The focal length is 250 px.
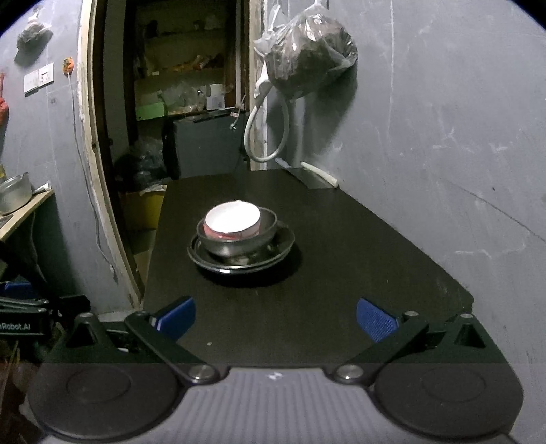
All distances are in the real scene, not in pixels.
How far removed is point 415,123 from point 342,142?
0.913 ft

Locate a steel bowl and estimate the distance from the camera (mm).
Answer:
[232,246], 350 mm

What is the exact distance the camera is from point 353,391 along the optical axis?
0.05m

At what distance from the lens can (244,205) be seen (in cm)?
40.9

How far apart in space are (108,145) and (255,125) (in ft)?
3.20

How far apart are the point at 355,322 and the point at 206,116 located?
4.410 feet

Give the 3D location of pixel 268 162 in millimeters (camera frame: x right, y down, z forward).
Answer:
(-41, -300, 1064)

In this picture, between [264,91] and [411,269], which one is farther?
[264,91]

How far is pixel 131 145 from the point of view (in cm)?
180.9

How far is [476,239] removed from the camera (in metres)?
0.32

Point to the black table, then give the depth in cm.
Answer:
[358, 239], 47.4 cm

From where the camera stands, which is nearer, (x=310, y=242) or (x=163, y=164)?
(x=310, y=242)

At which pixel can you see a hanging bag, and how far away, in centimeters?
(310,55), 49.7 centimeters

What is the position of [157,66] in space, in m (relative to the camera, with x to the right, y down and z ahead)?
(-0.998, -1.383, 1.607)

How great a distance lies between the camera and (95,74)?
0.70 m

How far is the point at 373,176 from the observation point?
0.57 m

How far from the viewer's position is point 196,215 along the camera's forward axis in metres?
0.55

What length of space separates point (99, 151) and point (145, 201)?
949 mm

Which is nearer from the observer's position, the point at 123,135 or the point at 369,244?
the point at 369,244

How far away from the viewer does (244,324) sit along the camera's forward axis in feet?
0.96
